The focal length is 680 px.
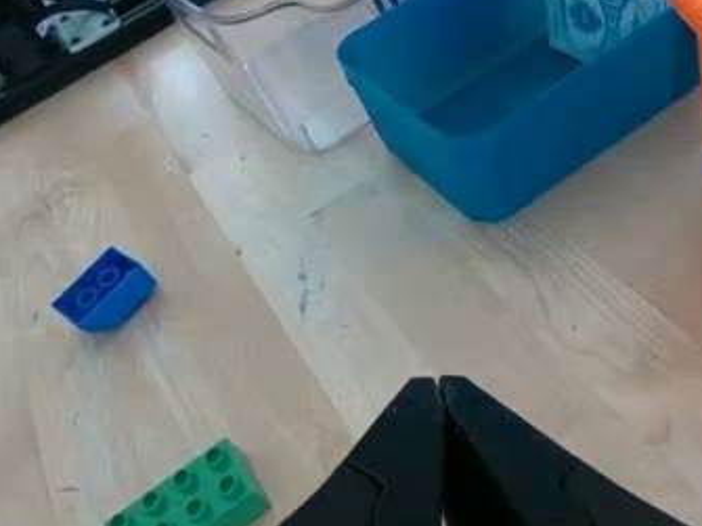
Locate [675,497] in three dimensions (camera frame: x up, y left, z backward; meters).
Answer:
(-0.086, -0.119, -0.241)

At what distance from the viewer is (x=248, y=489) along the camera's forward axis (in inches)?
11.01

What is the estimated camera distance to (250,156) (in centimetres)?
45.1

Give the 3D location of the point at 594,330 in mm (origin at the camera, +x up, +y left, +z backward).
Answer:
(-30, -107, -295)

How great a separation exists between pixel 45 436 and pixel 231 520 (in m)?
0.133

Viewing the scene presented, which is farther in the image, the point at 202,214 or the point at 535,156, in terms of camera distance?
the point at 202,214

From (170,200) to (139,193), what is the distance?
29 mm

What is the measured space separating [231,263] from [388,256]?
0.096 meters

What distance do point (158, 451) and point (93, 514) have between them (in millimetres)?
40

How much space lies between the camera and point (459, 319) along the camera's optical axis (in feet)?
1.049

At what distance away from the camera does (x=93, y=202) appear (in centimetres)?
47.2

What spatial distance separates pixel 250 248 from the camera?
0.395 metres

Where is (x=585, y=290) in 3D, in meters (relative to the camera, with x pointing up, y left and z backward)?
(-0.013, -0.108, -0.308)

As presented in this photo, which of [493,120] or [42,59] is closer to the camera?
[493,120]

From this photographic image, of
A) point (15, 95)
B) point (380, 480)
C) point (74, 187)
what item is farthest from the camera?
point (15, 95)

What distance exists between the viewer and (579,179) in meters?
0.352

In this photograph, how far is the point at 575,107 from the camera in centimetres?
32.2

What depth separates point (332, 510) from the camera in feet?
0.204

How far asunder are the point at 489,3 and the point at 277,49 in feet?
0.429

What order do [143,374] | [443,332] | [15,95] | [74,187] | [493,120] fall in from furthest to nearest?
[15,95]
[74,187]
[493,120]
[143,374]
[443,332]

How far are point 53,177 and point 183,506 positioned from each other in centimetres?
32.0

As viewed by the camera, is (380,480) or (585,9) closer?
(380,480)

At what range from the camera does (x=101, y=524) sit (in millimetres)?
309
